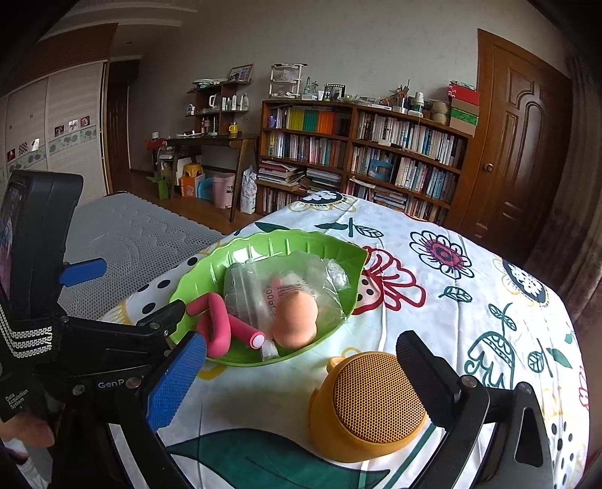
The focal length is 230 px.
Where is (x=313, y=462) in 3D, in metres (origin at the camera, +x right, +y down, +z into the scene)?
(0.008, 0.155, 0.132)

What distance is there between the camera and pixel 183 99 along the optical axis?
215.1cm

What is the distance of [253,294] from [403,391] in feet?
0.539

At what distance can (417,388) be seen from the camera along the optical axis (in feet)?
0.262

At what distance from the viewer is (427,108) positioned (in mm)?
1163

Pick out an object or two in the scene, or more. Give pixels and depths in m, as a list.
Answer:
- speaker [371,406]: 0.104 m
- bag [263,286]: 0.234 m
- bowl [233,248]: 0.285 m
- roller [220,327]: 0.173 m
- sponge [295,320]: 0.175 m

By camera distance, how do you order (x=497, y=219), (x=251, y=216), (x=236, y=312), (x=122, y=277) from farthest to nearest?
(x=251, y=216) → (x=497, y=219) → (x=122, y=277) → (x=236, y=312)

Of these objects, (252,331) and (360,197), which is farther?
(360,197)

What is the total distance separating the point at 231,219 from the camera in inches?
78.41

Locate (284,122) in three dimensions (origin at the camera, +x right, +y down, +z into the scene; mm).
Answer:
(-155, -1192, 1673)

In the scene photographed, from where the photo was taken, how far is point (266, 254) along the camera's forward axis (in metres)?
0.314

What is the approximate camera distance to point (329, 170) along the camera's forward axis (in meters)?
1.642

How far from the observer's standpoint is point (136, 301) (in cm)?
24.2

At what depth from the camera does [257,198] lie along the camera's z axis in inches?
83.07

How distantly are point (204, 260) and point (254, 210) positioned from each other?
78.90 inches

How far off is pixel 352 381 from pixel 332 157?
1752 mm

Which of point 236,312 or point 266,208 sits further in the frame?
point 266,208

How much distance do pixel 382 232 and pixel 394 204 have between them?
1251mm
